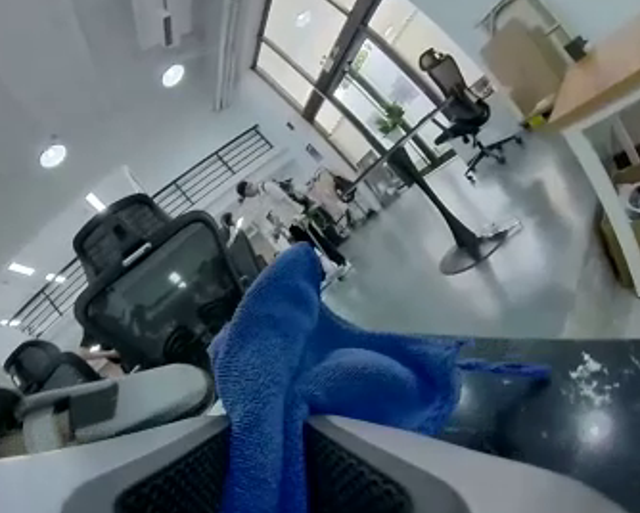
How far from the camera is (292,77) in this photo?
5973 mm

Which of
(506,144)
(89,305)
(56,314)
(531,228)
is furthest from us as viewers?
(56,314)

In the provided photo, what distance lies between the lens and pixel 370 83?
4.96 m

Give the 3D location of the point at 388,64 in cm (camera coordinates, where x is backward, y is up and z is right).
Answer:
(-448.4, 325.5, 122.4)

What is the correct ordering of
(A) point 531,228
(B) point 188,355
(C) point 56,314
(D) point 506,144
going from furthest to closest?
1. (C) point 56,314
2. (D) point 506,144
3. (A) point 531,228
4. (B) point 188,355

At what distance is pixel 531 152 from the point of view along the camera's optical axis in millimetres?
2262

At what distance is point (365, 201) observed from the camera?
6.42m

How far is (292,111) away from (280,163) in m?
1.27

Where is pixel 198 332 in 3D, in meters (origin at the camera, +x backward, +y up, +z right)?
(-0.880, -0.251, -0.400)

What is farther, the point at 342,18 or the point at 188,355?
the point at 342,18

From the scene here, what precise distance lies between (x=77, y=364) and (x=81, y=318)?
1.138ft

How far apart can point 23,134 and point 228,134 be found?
4.51 metres

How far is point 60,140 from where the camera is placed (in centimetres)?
422.1

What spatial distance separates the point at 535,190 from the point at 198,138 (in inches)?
264.16

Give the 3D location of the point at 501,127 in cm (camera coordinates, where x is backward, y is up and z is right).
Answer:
(-307.3, 151.5, 214.6)

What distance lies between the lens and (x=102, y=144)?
4933 mm

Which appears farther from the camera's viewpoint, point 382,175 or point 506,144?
point 382,175

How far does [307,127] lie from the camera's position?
21.579ft

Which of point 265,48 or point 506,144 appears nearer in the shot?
point 506,144

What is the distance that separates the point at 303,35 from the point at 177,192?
426.3cm

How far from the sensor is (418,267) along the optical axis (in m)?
2.13

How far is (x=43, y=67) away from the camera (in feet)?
9.70

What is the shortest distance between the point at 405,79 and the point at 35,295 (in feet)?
27.97
